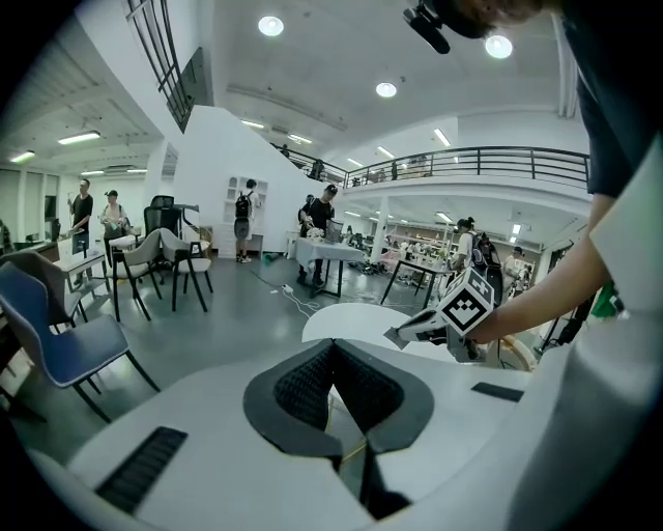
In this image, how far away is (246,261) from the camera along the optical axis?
318.1 cm

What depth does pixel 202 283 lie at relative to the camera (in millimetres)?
1849

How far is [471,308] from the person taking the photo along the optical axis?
18.3 cm

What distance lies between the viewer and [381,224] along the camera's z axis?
498.9cm

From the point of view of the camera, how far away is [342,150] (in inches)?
293.03

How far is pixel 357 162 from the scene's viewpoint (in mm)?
8582

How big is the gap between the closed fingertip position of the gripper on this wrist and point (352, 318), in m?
0.500

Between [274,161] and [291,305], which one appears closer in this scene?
[291,305]

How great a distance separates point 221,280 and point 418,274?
14.605ft

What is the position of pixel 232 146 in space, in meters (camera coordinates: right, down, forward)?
(-2.374, -2.786, 2.938)

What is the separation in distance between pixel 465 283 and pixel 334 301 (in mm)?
2104

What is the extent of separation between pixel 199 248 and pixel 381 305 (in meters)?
2.599

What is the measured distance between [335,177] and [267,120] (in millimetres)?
4507

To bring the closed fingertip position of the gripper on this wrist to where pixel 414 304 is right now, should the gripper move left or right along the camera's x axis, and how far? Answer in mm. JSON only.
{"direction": "right", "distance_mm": 1528}

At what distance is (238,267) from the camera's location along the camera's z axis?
2.813 metres

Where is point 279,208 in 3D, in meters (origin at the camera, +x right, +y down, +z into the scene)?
(-1.394, -1.428, 4.041)

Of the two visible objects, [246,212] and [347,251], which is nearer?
[347,251]

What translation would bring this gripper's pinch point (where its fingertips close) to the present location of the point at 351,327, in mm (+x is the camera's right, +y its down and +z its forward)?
(67, 180, 420)

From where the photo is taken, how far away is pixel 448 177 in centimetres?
314.0

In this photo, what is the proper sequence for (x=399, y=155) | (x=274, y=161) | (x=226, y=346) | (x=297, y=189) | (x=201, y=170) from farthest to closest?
(x=399, y=155)
(x=297, y=189)
(x=274, y=161)
(x=201, y=170)
(x=226, y=346)

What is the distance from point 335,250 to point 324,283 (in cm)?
91.2

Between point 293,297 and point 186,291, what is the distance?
140.9cm

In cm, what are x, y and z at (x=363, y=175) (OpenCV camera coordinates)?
(144.0, -378.8, 636.5)

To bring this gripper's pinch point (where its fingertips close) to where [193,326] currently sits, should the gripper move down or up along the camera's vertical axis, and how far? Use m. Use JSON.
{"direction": "down", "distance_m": 0.528}

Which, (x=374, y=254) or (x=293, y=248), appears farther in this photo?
(x=374, y=254)

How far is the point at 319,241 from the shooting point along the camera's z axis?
83.88 inches

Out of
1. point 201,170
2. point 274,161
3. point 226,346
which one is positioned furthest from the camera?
point 274,161
